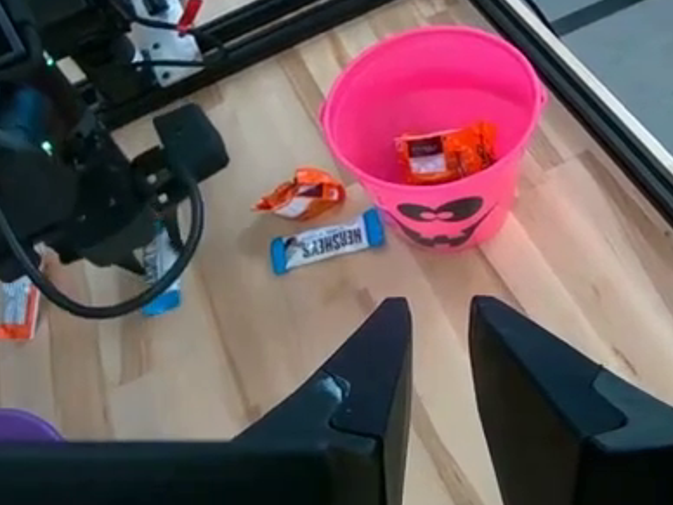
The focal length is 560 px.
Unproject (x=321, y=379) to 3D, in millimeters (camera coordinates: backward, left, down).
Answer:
(-73, 2, 16)

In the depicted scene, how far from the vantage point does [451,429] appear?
1.252ft

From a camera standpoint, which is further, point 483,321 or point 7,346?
point 7,346

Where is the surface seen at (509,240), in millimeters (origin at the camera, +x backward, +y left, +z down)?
(-434, -137, -10)

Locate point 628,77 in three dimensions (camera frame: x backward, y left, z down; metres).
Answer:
(-1.464, -0.809, -0.485)

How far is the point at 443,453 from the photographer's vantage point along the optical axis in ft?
1.234

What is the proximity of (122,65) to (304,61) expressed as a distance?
0.579 feet

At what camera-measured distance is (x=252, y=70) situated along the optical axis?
60.6 centimetres

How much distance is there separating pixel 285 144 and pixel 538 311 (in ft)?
0.925

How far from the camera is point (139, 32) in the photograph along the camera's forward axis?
628 mm

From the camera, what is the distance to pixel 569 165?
1.476ft

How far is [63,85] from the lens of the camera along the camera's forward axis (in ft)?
1.174

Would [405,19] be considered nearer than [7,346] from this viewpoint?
No

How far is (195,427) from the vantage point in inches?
17.09

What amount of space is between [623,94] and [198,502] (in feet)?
5.471

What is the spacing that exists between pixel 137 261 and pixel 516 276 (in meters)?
0.303

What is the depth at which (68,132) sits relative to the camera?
352mm

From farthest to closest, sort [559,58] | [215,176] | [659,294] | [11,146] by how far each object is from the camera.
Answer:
[215,176], [559,58], [659,294], [11,146]

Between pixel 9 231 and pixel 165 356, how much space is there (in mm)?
175

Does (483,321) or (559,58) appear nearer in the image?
(483,321)

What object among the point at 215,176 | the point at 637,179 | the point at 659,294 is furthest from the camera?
the point at 215,176

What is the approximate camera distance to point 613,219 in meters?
0.418

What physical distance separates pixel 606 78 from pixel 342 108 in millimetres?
1354
